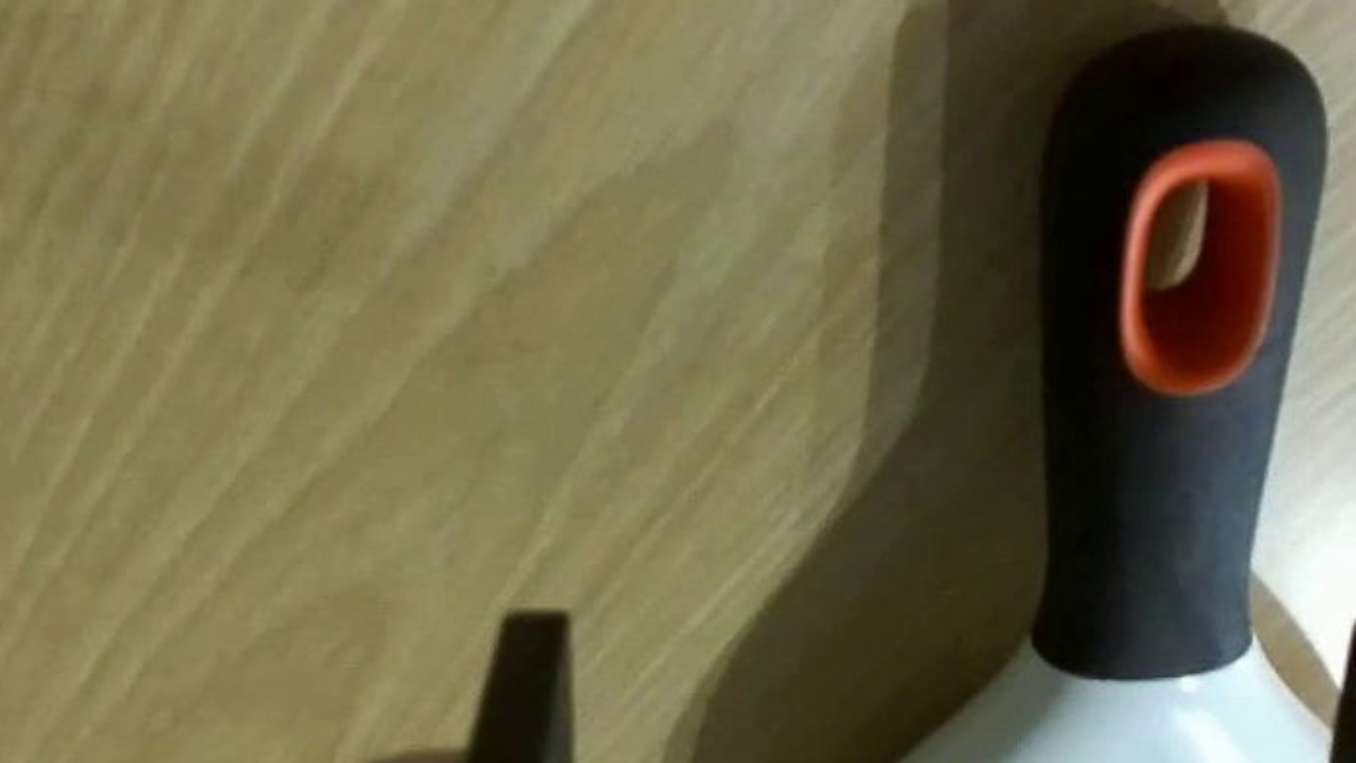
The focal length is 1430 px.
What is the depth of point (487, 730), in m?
0.13
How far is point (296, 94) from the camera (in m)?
0.21
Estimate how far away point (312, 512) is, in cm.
25.9
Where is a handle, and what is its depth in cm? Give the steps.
Location: (1193, 106)
Edges: (1043, 350), (1288, 355)
Apparent size = √((1288 - 1043)² + (355 - 350)²) = 245 px
Actual size ≈ 3.3 cm
Distance = focal length · actual size / apparent size = 1430 · 3.3 / 245 = 19.3 cm
